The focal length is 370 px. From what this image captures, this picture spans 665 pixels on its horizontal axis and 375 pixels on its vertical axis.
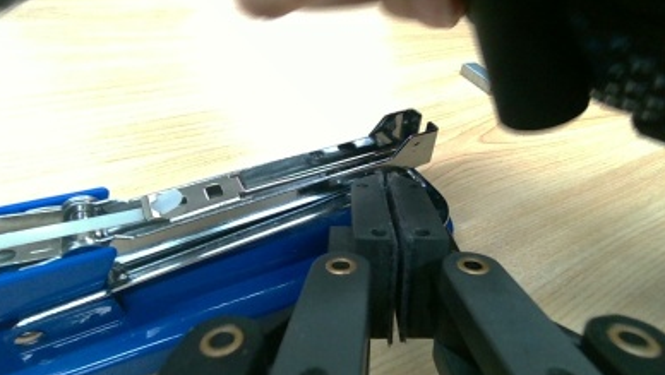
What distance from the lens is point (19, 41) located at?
0.840 feet

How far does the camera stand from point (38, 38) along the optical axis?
0.26 meters

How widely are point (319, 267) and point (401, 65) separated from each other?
0.24 meters

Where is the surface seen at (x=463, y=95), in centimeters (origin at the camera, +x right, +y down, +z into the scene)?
(8.7, -6.1, 24.3)

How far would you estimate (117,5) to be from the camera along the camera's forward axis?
0.34 m

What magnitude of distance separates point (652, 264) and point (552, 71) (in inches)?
3.95

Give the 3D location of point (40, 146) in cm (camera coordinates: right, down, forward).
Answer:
(-12.9, -1.8, 16.7)

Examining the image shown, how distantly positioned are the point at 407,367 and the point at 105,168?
141 mm

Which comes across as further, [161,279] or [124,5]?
[124,5]

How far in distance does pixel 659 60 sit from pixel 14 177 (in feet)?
0.68

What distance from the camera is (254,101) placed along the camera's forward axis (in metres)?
0.21

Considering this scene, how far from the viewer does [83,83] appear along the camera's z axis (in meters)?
0.22

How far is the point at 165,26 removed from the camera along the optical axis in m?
0.31

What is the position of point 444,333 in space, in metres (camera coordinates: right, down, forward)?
(0.021, 0.028, 0.070)

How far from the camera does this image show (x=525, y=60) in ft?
0.29

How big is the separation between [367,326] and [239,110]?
0.562ft

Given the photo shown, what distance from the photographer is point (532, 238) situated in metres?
0.14

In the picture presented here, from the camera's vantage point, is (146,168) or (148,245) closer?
(148,245)

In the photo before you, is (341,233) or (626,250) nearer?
(341,233)

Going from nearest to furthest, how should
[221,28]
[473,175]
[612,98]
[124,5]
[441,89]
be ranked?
1. [612,98]
2. [473,175]
3. [441,89]
4. [221,28]
5. [124,5]

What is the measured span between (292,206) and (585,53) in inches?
3.16

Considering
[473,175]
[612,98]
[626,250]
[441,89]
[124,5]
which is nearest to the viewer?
[612,98]

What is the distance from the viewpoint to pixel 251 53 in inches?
10.71
